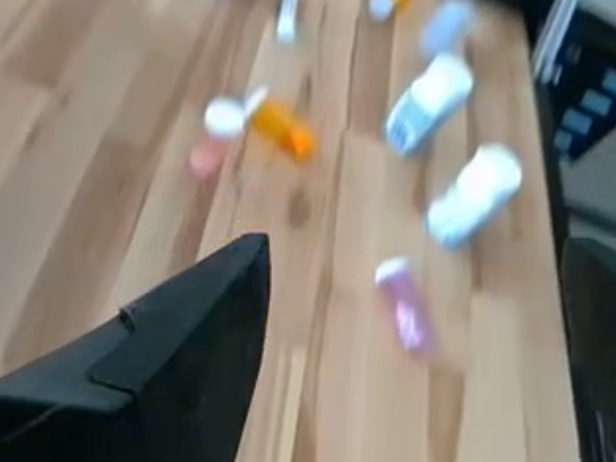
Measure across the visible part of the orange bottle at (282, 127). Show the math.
Real size ≈ 6.5 cm
Edge pixels: (249, 102), (313, 150)
Size in pixels = √((313 − 249)² + (150 − 102)²) = 80 px
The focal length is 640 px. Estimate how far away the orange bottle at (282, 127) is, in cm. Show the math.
Depth = focal length × real size / size in pixels = 640 × 6.5 / 80 = 52.0 cm
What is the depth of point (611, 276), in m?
0.089
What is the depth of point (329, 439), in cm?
41.2
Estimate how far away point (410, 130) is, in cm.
57.0
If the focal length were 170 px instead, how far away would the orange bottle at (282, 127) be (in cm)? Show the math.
Depth = focal length × real size / size in pixels = 170 × 6.5 / 80 = 13.8 cm
